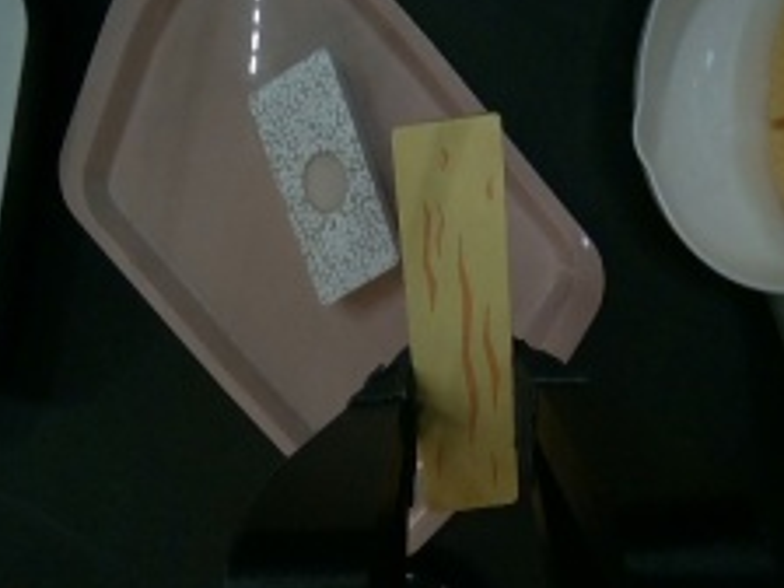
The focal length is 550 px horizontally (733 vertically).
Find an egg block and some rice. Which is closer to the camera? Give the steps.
Egg block: pixel (460, 302), depth ≈ 12.4 cm
Rice: pixel (330, 173), depth ≈ 21.6 cm
Compare the depths: 12.4 < 21.6
Answer: egg block
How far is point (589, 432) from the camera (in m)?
0.095
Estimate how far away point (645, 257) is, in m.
0.227
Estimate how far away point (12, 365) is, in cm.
27.6
